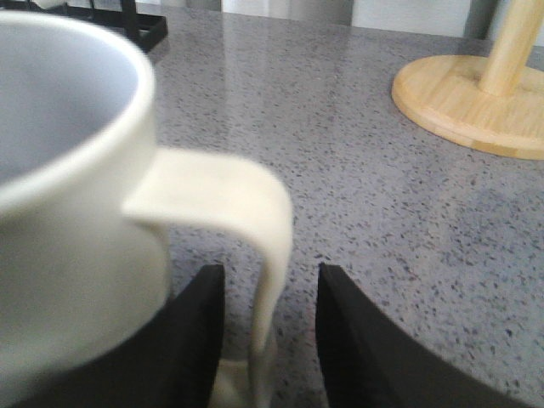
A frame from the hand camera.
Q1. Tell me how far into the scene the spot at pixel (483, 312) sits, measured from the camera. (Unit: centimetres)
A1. 16

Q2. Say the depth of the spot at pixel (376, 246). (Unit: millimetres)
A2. 185

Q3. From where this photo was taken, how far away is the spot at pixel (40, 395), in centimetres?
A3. 6

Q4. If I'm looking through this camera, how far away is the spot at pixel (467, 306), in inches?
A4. 6

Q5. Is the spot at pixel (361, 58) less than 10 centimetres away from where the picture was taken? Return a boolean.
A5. false

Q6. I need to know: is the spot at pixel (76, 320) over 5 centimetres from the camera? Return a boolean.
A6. true

